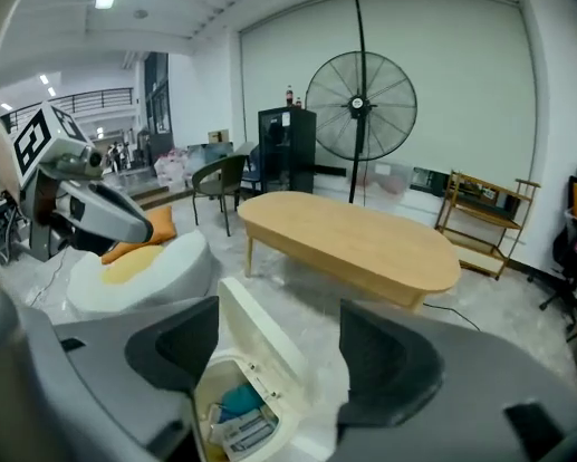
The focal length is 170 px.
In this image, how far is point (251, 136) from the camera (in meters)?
2.321

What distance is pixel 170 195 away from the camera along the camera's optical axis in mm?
2191

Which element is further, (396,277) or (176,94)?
(176,94)

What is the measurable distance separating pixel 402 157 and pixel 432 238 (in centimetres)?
121.7

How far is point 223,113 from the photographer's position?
2111 millimetres

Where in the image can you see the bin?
[202,430]

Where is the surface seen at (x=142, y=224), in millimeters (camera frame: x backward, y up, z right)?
(-141, 4, -152)

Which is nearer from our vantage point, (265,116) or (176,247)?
(176,247)

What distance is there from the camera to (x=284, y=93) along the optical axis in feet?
5.689

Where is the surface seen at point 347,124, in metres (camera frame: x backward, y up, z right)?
(-1.079, 0.778, 0.446)

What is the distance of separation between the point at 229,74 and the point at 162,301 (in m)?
2.797

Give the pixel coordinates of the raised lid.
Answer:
(263, 343)

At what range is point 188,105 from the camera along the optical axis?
246.9 centimetres

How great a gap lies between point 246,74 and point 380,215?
2693 mm

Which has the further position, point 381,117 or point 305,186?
point 305,186

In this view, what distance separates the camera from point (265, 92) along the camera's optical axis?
185.5 cm

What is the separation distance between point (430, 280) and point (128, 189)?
372.8 centimetres

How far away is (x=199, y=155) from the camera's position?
2056 mm

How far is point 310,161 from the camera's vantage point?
1.532 meters
